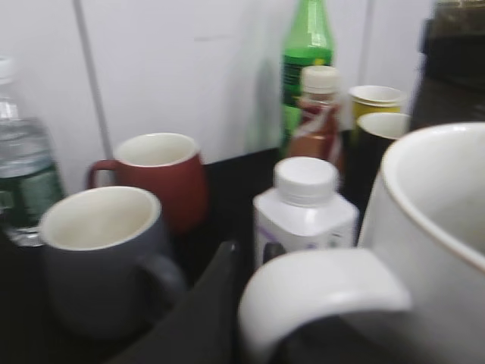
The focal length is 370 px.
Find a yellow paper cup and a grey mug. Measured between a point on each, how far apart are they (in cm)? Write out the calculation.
Yellow paper cup: pixel (375, 98), depth ≈ 54.7 cm
Grey mug: pixel (98, 258), depth ≈ 23.2 cm
Gap across the image ≈ 32.4 cm
Depth gap = 54.7 - 23.2 = 31.5 cm
Total distance = √(gap across the image² + depth gap²) = √(32.4² + 31.5²) = 45.2 cm
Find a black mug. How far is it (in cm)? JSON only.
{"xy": [379, 136], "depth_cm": 38.4}
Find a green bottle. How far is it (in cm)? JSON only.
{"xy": [308, 53], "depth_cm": 41.7}
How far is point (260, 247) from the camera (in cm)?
27.0
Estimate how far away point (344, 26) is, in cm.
53.2
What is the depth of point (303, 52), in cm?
41.7
